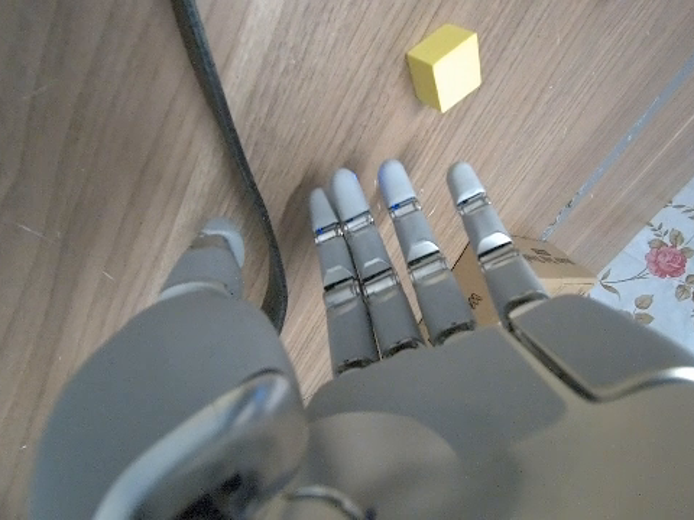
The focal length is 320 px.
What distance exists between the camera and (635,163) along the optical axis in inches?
14.12

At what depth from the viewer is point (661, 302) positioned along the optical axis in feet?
1.534

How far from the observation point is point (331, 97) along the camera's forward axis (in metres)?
0.173

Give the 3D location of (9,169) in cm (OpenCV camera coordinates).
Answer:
(-13.4, -3.3, 13.7)

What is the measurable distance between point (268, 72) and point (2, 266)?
0.478ft

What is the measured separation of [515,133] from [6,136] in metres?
0.288

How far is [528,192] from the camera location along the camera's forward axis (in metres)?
0.299

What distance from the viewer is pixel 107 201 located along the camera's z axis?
0.518 feet

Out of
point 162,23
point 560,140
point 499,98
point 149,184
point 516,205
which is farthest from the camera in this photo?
point 516,205

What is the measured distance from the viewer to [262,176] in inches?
7.21

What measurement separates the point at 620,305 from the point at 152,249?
65.1 centimetres

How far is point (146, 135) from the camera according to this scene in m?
0.149

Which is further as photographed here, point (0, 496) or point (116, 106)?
point (0, 496)

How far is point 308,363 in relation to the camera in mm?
307

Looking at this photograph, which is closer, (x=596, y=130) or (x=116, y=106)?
(x=116, y=106)

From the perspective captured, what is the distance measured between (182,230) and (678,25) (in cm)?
40.3

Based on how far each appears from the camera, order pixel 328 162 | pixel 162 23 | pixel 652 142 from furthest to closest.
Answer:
pixel 652 142
pixel 328 162
pixel 162 23

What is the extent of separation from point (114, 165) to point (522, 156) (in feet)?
0.918

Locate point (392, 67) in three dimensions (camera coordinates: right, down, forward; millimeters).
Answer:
(25, -97, 177)

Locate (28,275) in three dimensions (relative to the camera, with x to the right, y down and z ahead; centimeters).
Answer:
(-15.1, 0.7, 16.2)

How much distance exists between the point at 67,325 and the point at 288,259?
4.88 inches

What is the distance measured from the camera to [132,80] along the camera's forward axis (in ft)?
0.447

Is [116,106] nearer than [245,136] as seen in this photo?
Yes
